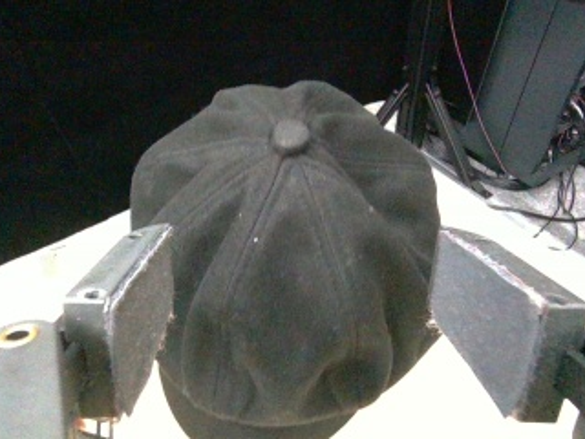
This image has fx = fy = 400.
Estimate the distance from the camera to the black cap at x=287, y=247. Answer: about 7.3 in
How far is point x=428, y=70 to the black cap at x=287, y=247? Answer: about 53.9 in
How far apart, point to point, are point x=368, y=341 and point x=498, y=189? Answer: about 56.1 in
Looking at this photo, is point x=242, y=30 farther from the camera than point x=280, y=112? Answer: yes
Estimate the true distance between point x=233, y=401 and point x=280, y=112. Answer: about 6.2 in
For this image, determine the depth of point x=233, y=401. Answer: about 8.5 in
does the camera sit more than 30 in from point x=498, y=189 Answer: yes
